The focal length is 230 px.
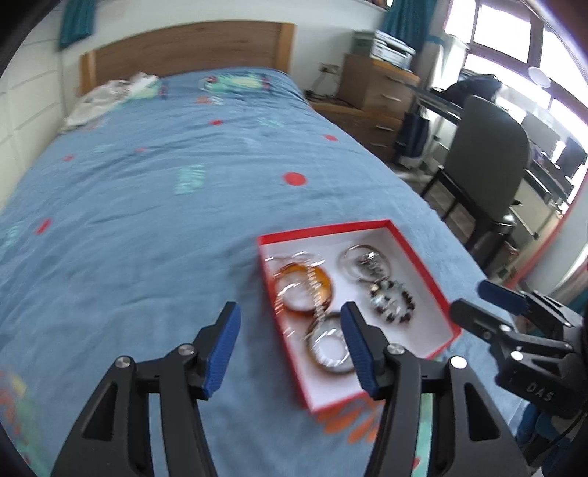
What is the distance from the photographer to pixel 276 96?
963mm

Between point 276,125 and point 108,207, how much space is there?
1.746 ft

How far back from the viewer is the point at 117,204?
1.016ft

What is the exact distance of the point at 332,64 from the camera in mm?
1337

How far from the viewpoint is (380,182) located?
0.47m

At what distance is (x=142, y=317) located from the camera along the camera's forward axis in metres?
0.20

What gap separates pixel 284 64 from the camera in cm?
121.5

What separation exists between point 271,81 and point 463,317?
1.32 meters

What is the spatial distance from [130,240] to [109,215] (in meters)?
0.09

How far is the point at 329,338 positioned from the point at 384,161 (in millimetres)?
1899

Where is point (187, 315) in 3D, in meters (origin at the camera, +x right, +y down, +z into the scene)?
(-0.112, 0.074, 0.218)

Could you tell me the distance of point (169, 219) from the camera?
1.003ft

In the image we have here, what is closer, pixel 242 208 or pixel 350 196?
pixel 242 208

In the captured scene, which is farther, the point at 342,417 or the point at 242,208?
the point at 242,208

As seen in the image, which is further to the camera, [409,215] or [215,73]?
[215,73]

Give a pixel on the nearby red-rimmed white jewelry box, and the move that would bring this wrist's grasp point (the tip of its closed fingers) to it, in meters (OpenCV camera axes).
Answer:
(411, 255), offset (0.171, -0.022, 0.155)

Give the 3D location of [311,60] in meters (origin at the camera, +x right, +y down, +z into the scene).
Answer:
(0.157, -1.427, 1.281)

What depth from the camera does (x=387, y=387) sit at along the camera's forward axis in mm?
61
